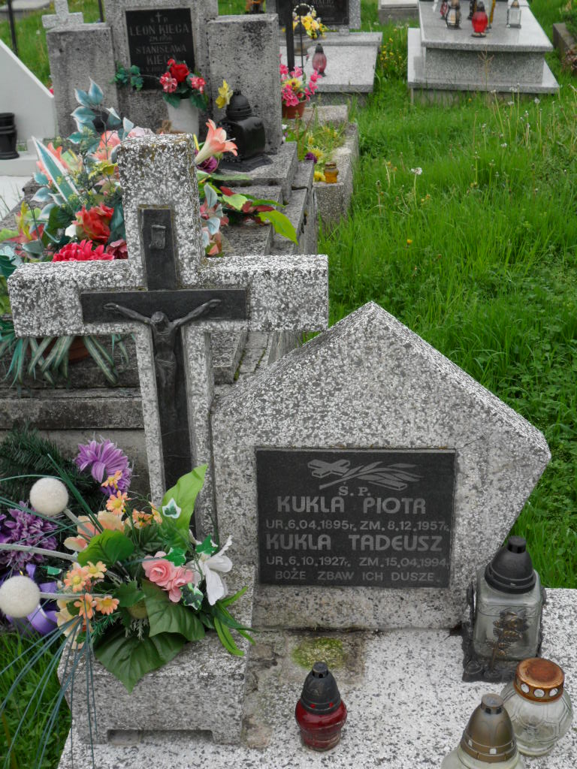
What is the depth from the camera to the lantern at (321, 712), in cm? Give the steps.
Opposite edges: (326, 665), (302, 744)
True size parallel to the image plane ≈ 14.8 cm
Size in the image = √((326 - 302)² + (744 - 665)²) = 83 px
Focal length ≈ 1150 px
Distance from the camera = focal length · true size / size in the image = 1150 · 14.8 / 83 = 205.1 cm
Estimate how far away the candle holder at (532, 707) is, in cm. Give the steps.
Opposite edges: (536, 657), (536, 757)
True size parallel to the image plane ≈ 17.8 cm
Size in the image = 757 - 657 = 100 px
Distance from the camera = focal length · true size / size in the image = 1150 · 17.8 / 100 = 204.7 cm
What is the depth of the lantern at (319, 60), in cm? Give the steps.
Opposite edges: (319, 43), (319, 75)
True size parallel to the image plane ≈ 20.5 cm
Size in the image = 75 - 43 = 32 px
Distance from the camera = focal length · true size / size in the image = 1150 · 20.5 / 32 = 736.7 cm
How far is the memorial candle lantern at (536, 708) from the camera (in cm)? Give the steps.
Opposite edges: (521, 661), (549, 752)
True size parallel to the image plane ≈ 16.9 cm
Size in the image = √((549 - 521)² + (752 - 661)²) = 95 px
Distance from the camera = focal length · true size / size in the image = 1150 · 16.9 / 95 = 204.6 cm
